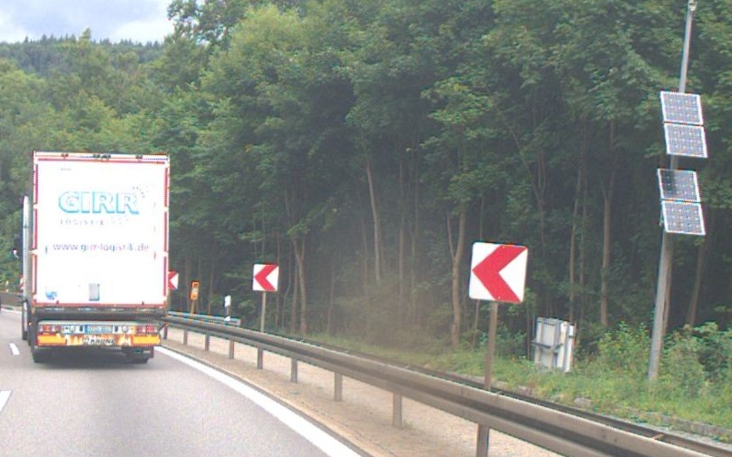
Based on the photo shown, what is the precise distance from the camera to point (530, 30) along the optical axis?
39.9m

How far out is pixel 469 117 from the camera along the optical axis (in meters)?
44.0

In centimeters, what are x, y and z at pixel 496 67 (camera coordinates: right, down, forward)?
(390, -461, 4492)

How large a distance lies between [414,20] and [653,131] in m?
11.8

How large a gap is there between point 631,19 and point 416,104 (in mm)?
15067

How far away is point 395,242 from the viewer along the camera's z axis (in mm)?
55938

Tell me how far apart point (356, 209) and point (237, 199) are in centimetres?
1303

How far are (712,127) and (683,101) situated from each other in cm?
391

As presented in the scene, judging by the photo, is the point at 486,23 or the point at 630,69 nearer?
the point at 630,69

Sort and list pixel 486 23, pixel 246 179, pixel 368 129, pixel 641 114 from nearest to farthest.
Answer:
pixel 641 114, pixel 486 23, pixel 368 129, pixel 246 179

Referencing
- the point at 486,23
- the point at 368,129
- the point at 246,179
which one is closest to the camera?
the point at 486,23

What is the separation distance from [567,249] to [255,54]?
20.9m

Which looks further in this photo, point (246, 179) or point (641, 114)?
point (246, 179)

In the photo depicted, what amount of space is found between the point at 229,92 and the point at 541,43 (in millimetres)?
27576

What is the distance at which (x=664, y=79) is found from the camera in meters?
34.9

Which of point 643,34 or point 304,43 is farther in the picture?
point 304,43

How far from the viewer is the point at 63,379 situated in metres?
25.0

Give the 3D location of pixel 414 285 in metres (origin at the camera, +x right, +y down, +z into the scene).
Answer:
(1.76, 2.01, 54.31)

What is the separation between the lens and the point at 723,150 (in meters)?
37.0

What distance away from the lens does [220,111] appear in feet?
221

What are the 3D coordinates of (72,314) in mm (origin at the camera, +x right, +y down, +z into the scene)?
(-5367, 1484, 26384)

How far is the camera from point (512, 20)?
1542 inches

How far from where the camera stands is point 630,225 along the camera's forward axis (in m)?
47.8
